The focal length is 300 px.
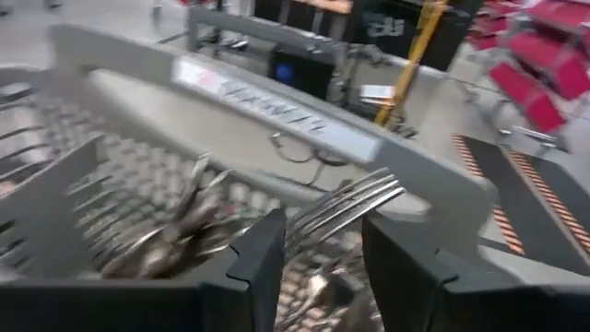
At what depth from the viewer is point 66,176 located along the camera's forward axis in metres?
0.175

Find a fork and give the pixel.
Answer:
(355, 200)

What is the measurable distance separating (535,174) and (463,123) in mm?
836

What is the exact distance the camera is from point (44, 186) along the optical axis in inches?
6.48

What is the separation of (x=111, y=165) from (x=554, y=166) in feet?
11.666

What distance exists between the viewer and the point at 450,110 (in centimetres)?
330.0

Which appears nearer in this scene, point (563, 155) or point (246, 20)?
point (246, 20)

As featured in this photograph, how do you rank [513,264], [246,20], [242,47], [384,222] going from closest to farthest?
[384,222] → [513,264] → [246,20] → [242,47]

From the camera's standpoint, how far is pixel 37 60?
7.107 feet

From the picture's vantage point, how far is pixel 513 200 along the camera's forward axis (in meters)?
2.099

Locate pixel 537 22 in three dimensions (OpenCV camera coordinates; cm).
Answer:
(237.5, -142.8, 290.8)

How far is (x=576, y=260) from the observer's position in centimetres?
173.3

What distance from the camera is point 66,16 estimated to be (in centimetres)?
293.9

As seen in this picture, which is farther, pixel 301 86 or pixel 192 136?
pixel 301 86

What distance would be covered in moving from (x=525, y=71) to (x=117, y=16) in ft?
14.251

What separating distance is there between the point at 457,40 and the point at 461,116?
0.994 meters

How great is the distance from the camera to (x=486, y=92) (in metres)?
3.770

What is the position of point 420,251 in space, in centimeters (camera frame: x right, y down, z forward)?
(3.0, 2.0, 7.3)
